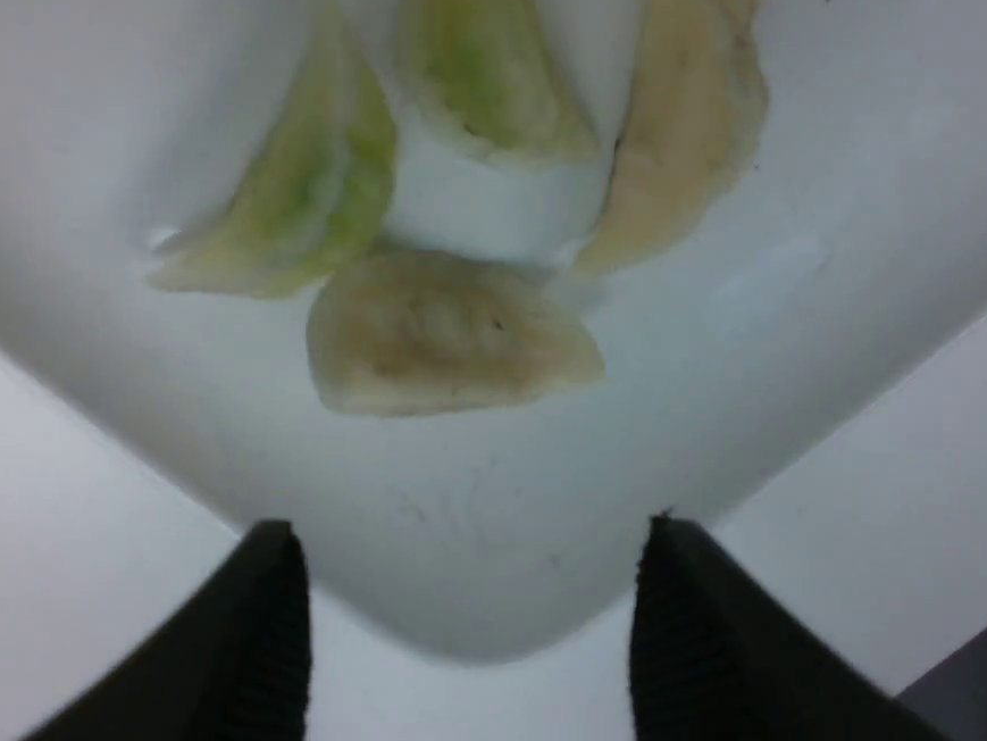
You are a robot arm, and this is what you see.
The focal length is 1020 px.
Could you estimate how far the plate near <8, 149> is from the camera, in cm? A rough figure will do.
~17 cm.
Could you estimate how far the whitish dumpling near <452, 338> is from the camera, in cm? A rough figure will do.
~19 cm.
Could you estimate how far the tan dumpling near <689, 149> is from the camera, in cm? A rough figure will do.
~18 cm.
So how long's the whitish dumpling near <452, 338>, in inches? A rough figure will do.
~2 in.
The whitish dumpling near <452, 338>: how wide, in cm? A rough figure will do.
~3 cm.
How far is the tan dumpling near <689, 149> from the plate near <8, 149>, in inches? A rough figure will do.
~5 in.
